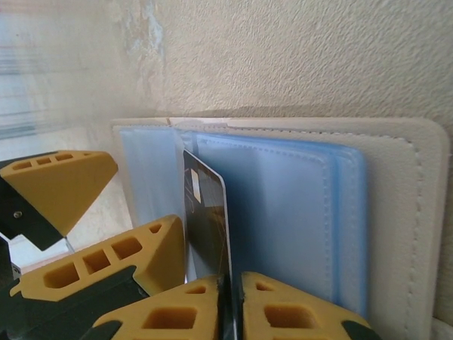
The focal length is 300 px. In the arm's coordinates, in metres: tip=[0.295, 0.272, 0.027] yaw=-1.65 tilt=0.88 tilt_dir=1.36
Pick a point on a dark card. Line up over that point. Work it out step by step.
Dark card: at (207, 219)
Where the gripper would land: (232, 286)
Gap right in the picture ≈ -0.020 m
Gap up in the picture ≈ 0.014 m
Picture right, in the arm's axes = (cos(yaw), sin(yaw)) = (cos(-1.65), sin(-1.65)) = (-0.079, -0.997)
Picture up, in the arm's axes = (-sin(yaw), cos(yaw)) = (0.997, -0.079)
Move = gap right * picture right + gap up * picture up = -0.020 * (-0.079, -0.997) + 0.014 * (0.997, -0.079) = (0.016, 0.019) m
Goal = tip + move = (0.295, 0.272) + (0.016, 0.019) = (0.311, 0.291) m
Length of the move = sqrt(0.016^2 + 0.019^2) = 0.025 m
Lined up already (within 0.02 m)? 0.025 >= 0.02, so no
